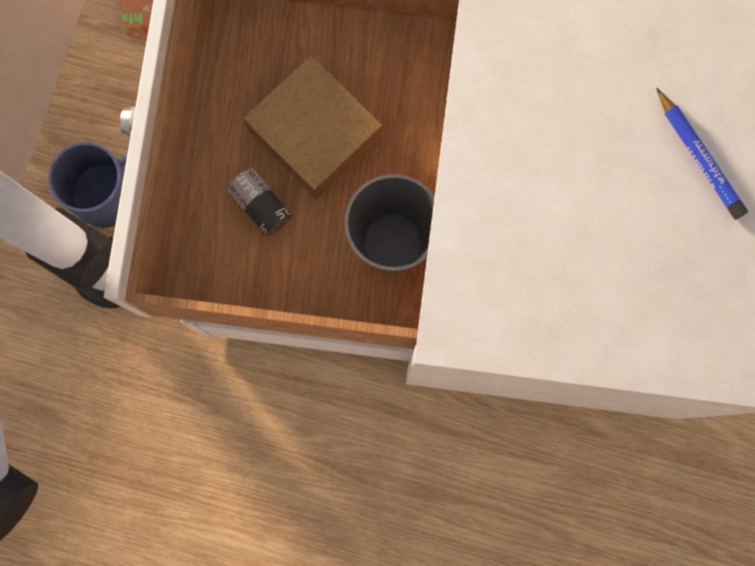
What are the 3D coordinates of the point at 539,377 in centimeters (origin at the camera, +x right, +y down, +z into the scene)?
(13.5, 7.9, 88.2)

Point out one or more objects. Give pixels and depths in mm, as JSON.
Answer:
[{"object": "marker", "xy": [702, 157], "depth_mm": 897}, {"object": "cup", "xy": [391, 222], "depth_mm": 1054}]

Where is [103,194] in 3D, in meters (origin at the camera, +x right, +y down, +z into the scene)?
(-0.320, -0.103, 1.239)

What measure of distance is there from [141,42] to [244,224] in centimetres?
34.6

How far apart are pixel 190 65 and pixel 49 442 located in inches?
18.29

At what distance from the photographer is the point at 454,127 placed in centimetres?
91.5

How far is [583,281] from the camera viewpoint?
895 mm

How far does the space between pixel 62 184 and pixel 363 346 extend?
15.69 inches

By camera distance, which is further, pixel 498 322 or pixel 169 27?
pixel 169 27

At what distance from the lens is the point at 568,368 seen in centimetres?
88.3

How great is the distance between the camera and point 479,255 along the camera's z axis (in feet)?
2.95

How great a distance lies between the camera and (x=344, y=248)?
3.461 ft

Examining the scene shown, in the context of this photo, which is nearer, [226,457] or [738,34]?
[738,34]

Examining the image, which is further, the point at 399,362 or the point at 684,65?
the point at 399,362

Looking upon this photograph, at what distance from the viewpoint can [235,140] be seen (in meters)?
1.07

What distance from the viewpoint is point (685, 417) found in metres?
1.14

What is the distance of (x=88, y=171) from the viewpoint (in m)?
1.24

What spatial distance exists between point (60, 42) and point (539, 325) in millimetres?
1479
